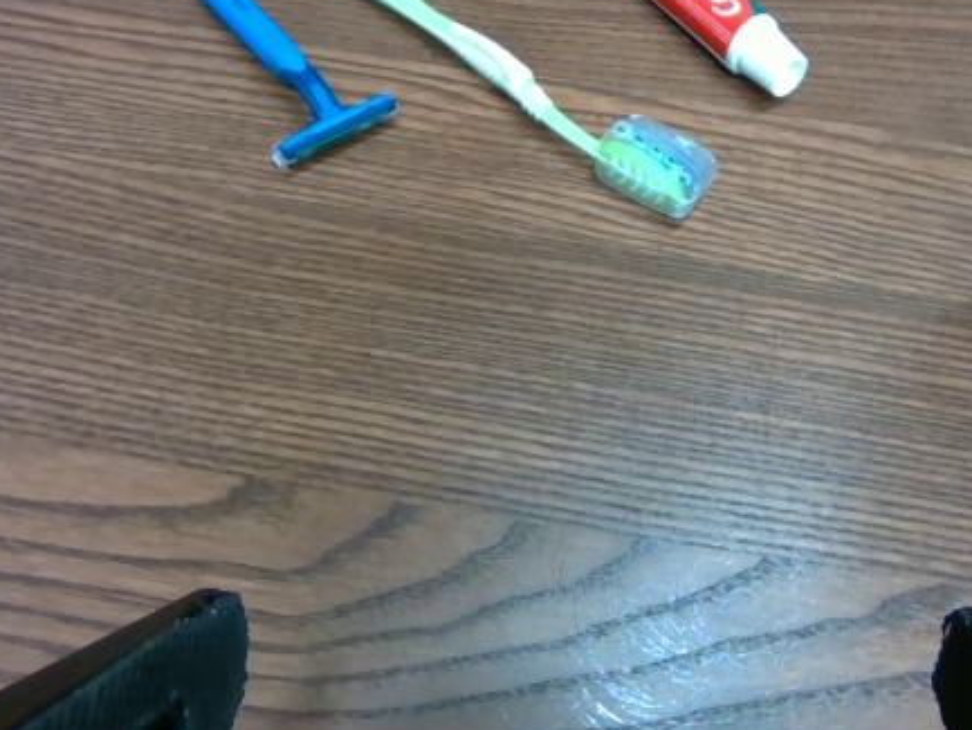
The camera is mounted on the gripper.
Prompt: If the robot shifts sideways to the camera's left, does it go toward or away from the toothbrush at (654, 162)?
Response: away from

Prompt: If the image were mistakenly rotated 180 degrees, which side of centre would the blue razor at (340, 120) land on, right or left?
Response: right

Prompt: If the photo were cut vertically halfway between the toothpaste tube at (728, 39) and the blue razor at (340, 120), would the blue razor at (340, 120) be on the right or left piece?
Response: left

